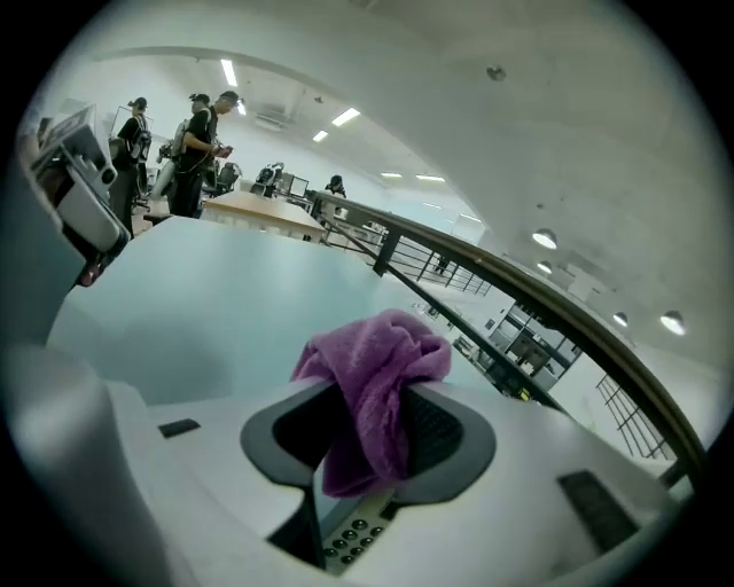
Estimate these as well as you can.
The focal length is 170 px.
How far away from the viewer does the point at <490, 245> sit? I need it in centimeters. I'd estimate 460.4 cm.
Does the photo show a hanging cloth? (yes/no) Yes.
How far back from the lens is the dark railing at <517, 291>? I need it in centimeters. The dark railing at <517, 291> sits about 39.5 cm away.
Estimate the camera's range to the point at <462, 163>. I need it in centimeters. It's about 226.6 cm away.
